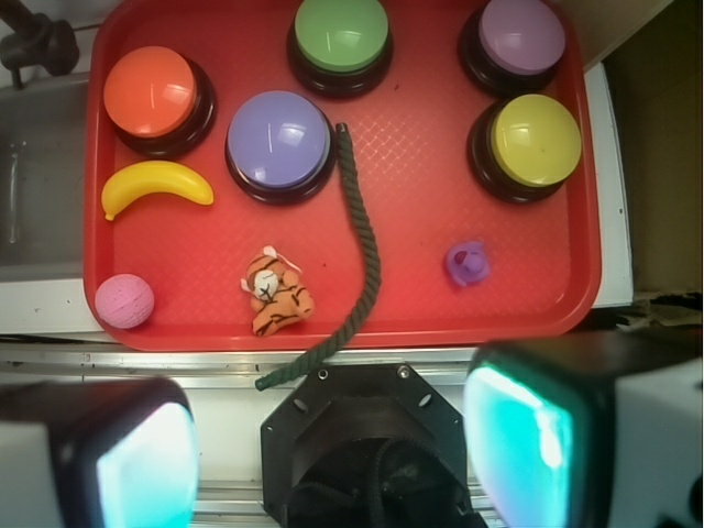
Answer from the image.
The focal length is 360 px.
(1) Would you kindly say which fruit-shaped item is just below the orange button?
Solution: A yellow toy banana
(2) At what distance from the camera does the tray at pixel <425, 187> appear in cm?
Solution: 29.4 cm.
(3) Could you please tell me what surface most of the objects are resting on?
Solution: Most of the objects are resting on a red plastic tray with a rim.
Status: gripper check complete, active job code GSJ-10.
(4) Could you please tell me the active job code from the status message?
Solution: GSJ-10
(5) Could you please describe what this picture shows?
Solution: A gripper camera looks down on several colourful round buttons, a toy banana, a small tiger figure, a pink ball, a small purple toy and a dark green rope.
